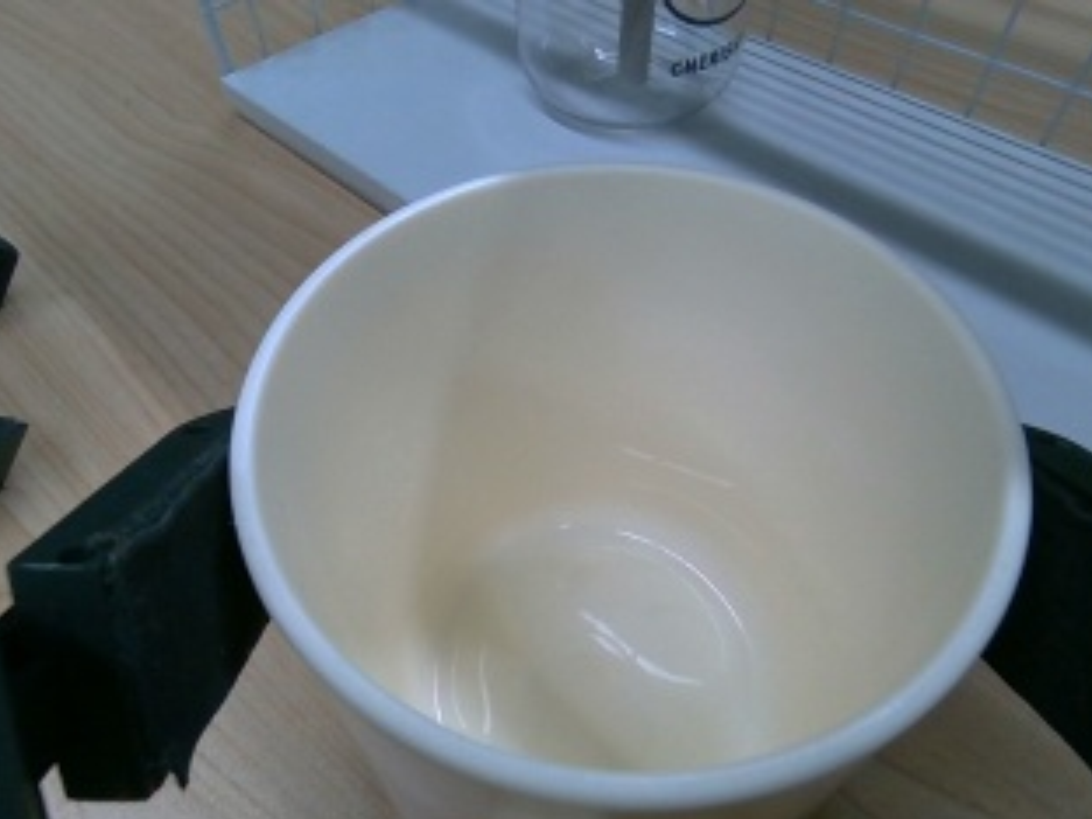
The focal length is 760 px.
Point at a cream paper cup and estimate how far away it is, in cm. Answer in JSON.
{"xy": [624, 509], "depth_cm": 15.1}
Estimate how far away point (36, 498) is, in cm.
18.1
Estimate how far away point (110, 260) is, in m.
0.23
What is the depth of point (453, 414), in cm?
12.4
